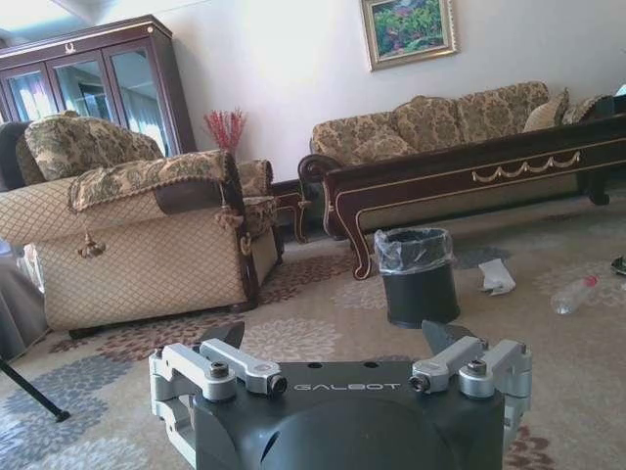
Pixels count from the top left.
[request] Need to know the nearer one: the bag-lined round black trash bin at (418, 275) or the crumpled white tissue at (496, 275).
[reply] The bag-lined round black trash bin.
[request] What's the actual width across the crumpled white tissue at (496, 275) in cm? Round it.
[reply] 10 cm.
[request] Determine the distance from the bag-lined round black trash bin at (418, 275) to the crumpled white tissue at (496, 275). Measure in cm. Round it.
[reply] 37 cm.
